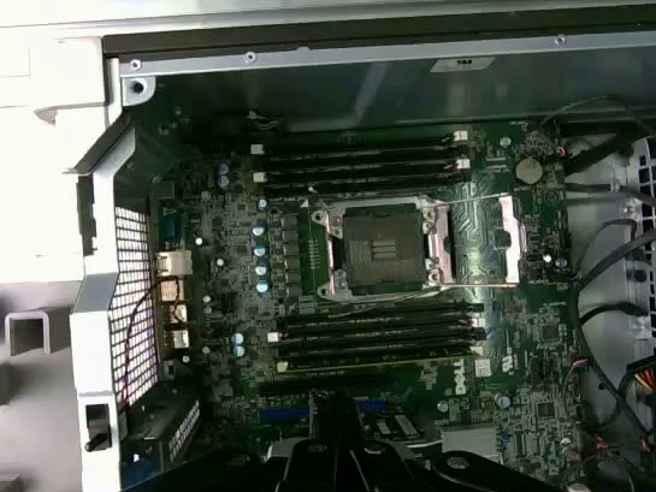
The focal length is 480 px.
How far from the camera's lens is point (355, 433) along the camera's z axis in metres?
0.127

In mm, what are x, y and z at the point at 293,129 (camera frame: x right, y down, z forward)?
(-26, -85, 347)

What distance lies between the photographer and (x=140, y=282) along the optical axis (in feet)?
0.918

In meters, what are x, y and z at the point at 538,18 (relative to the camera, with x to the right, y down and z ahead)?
(0.094, -0.102, 0.216)

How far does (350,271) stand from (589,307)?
191 mm

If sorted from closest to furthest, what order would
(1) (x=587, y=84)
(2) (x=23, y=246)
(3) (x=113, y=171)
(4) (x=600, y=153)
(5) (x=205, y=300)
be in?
1. (3) (x=113, y=171)
2. (1) (x=587, y=84)
3. (5) (x=205, y=300)
4. (2) (x=23, y=246)
5. (4) (x=600, y=153)

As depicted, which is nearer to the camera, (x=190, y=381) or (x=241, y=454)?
(x=241, y=454)

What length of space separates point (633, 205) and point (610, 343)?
0.110 m

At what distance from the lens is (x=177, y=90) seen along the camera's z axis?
22.4 centimetres

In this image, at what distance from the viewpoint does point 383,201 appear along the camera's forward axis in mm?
358

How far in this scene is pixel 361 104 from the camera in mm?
296

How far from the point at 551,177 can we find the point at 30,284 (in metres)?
0.408

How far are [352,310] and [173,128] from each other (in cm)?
17.8

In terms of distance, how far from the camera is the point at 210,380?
347 millimetres

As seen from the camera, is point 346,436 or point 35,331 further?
point 35,331

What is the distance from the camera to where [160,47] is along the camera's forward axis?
202 mm

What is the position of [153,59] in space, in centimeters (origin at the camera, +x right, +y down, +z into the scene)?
(-7.6, -8.1, 20.3)

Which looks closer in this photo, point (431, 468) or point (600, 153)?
point (431, 468)

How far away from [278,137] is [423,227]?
0.126 m

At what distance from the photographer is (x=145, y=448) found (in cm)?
23.6

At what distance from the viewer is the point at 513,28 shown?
8.46 inches

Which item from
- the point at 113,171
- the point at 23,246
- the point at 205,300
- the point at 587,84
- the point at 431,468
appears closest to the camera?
the point at 431,468

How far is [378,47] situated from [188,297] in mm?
211
